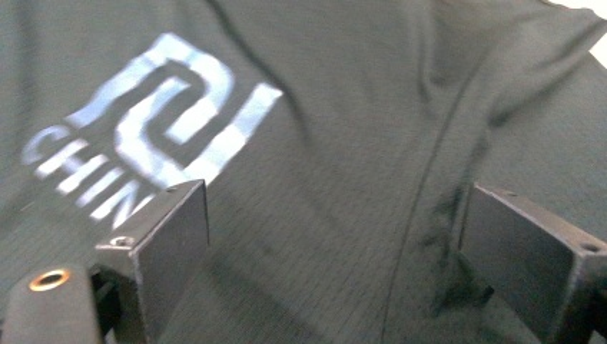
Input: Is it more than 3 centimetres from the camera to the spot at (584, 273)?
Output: Yes.
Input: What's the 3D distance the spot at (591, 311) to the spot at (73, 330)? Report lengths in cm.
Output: Approximately 9.5 centimetres.
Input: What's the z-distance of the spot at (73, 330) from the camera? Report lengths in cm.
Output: About 4.7 centimetres from the camera.
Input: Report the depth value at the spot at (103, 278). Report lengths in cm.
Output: 6.2 centimetres or so.
